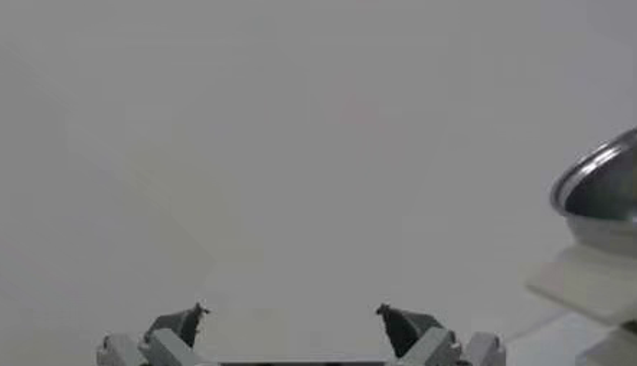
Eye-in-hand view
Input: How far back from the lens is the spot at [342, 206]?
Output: That's 58.0 cm.
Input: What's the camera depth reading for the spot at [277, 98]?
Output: The camera is 56.5 cm from the spot at [277, 98].
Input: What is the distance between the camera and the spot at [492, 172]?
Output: 59.3 cm.
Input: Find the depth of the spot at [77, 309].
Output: Its depth is about 55.8 cm.
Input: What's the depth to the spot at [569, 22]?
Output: I'd estimate 58.8 cm.
